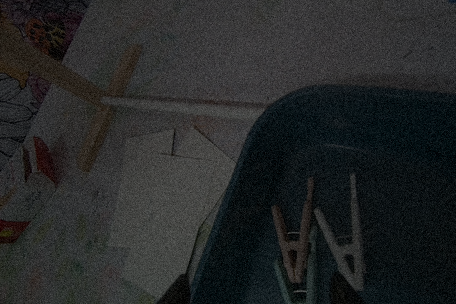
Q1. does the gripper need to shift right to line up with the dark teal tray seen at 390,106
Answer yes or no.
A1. yes

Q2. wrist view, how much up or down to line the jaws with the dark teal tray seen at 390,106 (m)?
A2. up by 0.054 metres

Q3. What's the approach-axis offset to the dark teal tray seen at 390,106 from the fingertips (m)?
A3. 0.071 metres

